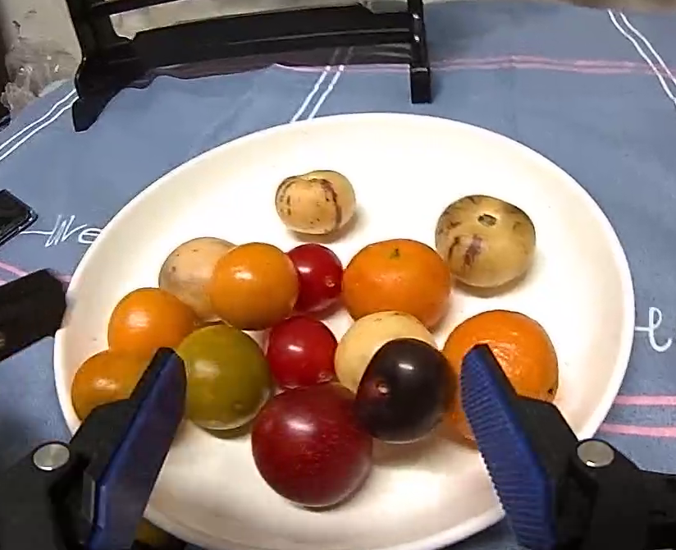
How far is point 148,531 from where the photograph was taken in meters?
0.148

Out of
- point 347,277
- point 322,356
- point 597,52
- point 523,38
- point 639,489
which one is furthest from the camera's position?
point 523,38

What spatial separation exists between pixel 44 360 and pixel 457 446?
0.204m

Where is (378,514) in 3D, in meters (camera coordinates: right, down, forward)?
(0.014, 0.081, 0.156)

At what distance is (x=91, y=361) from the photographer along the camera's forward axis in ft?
0.544

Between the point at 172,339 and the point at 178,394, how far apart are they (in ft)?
0.285

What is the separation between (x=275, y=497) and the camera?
0.554 ft

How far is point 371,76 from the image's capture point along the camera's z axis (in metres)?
0.436

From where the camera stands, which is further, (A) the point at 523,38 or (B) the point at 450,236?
(A) the point at 523,38

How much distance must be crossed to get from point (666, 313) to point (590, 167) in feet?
0.387

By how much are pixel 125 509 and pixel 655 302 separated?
22.8 cm

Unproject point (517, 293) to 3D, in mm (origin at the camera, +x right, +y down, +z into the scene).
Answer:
(81, 9, 218)

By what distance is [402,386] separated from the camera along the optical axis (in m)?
0.139

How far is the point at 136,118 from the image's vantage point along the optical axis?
423mm

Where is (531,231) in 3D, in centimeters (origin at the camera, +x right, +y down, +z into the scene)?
(8.5, -1.8, 21.0)

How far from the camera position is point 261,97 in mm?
420

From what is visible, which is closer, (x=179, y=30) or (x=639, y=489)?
(x=639, y=489)

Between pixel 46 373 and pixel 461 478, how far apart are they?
200 mm

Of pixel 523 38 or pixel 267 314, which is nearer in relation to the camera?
pixel 267 314

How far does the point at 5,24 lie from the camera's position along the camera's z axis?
120.5cm

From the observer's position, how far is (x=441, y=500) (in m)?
0.154

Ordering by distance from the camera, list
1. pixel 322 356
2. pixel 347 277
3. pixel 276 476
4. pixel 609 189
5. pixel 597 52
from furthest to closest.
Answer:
pixel 597 52 → pixel 609 189 → pixel 347 277 → pixel 322 356 → pixel 276 476

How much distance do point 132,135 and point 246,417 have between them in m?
0.315
